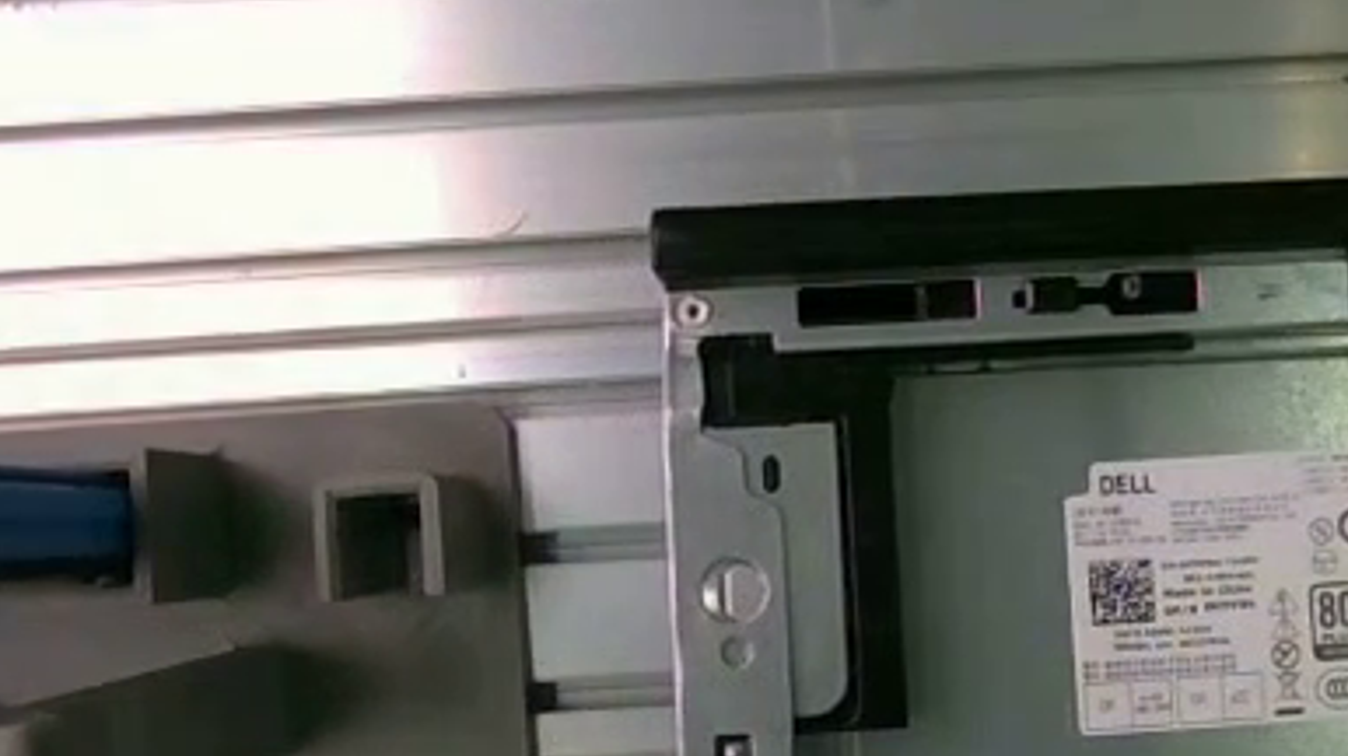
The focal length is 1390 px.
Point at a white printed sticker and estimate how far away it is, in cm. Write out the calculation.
Location: (1304, 582)
Edges: (1307, 458), (1322, 717)
Apparent size = √((1322 - 1307)² + (717 - 458)²) = 259 px
Physical size ≈ 4.0 cm
Distance from the camera = focal length · physical size / apparent size = 1390 · 4.0 / 259 = 21.5 cm
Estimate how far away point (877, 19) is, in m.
0.38
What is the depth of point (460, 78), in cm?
37.3
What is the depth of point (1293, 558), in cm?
21.6
